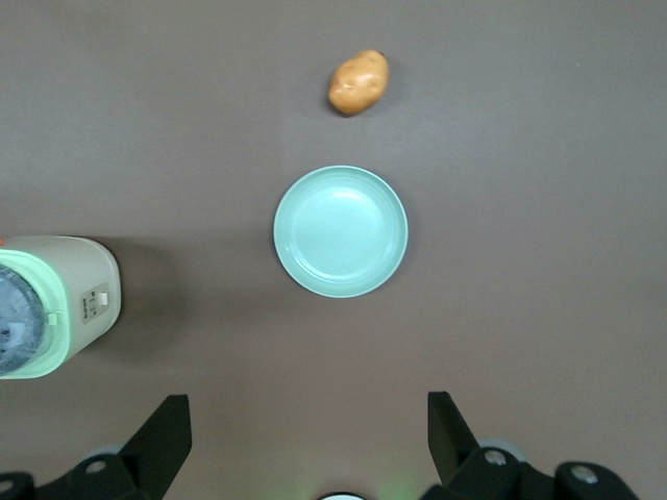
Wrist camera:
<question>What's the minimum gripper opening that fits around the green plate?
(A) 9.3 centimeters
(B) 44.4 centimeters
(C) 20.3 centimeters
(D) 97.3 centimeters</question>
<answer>(C)</answer>
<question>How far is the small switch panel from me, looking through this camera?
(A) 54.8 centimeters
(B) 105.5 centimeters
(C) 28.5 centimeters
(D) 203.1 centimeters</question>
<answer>(A)</answer>
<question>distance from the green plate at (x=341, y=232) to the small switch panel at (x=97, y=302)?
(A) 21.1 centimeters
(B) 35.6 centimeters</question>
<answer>(B)</answer>
